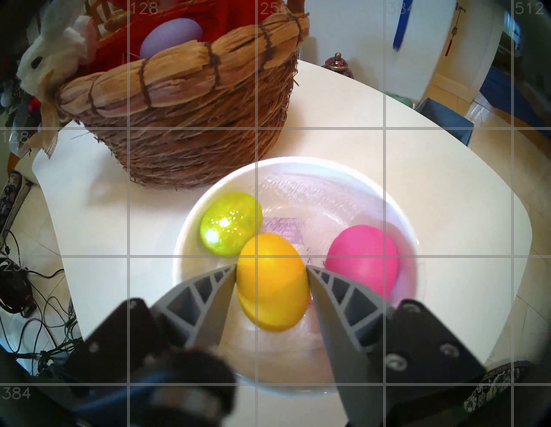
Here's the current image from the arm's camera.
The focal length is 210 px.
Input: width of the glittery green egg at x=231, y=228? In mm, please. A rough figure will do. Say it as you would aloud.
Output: forty-three millimetres
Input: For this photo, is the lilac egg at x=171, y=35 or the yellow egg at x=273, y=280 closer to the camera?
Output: the yellow egg
